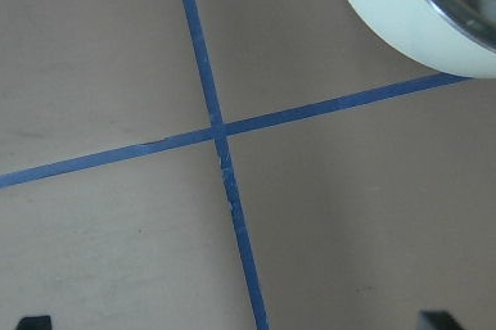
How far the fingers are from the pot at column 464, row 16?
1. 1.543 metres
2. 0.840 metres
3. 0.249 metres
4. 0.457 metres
3.
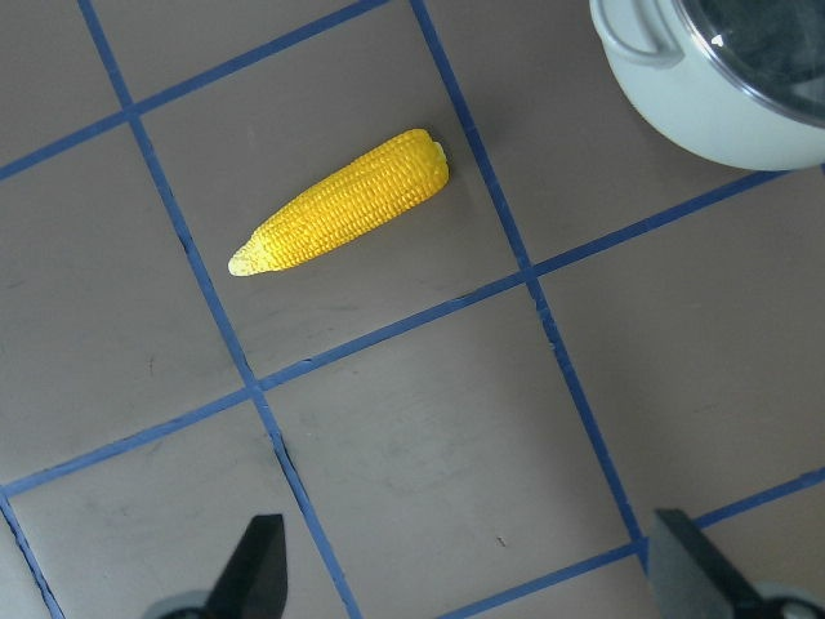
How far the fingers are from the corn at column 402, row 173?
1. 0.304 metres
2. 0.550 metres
1.
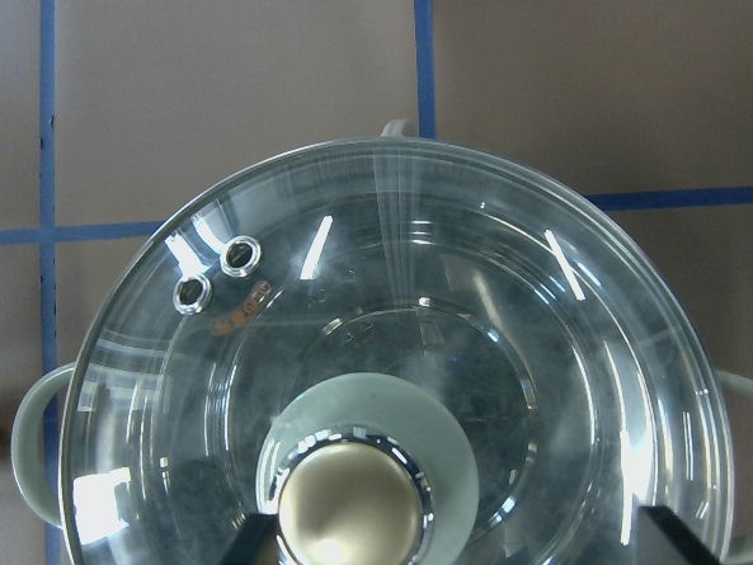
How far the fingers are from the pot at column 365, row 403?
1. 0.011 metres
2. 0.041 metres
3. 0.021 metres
2.
